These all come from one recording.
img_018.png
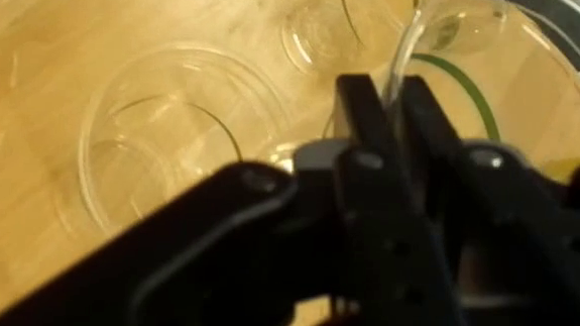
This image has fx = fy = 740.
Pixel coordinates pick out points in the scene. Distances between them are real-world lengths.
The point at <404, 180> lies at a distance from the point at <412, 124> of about 3.3 cm.
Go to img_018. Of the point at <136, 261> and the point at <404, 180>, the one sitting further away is the point at <404, 180>.
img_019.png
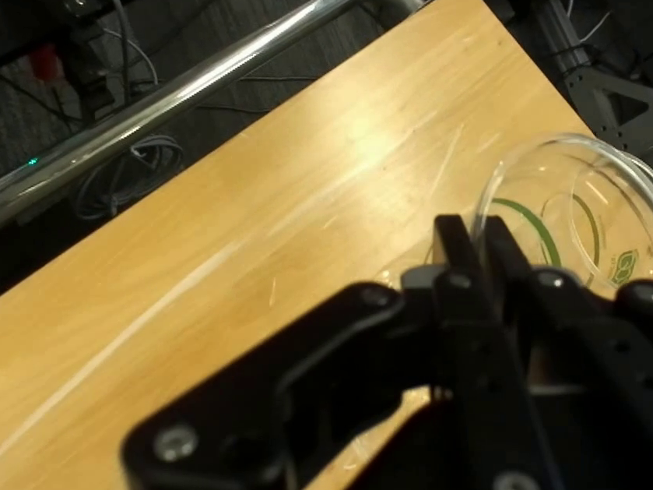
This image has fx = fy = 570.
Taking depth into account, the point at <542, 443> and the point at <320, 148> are 34.6 cm apart.
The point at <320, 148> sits 40.3 cm from the camera.
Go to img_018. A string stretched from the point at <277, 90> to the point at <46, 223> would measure 15.5 cm.
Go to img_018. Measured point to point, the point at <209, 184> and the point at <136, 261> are 2.2 cm apart.
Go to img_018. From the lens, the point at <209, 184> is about 11.9 cm away.
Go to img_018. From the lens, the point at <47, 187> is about 36.9 cm away.
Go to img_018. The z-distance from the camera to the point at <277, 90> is 44.4 cm.
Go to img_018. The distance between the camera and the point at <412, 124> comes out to 15.4 cm.
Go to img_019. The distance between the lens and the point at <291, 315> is 36.3 cm.
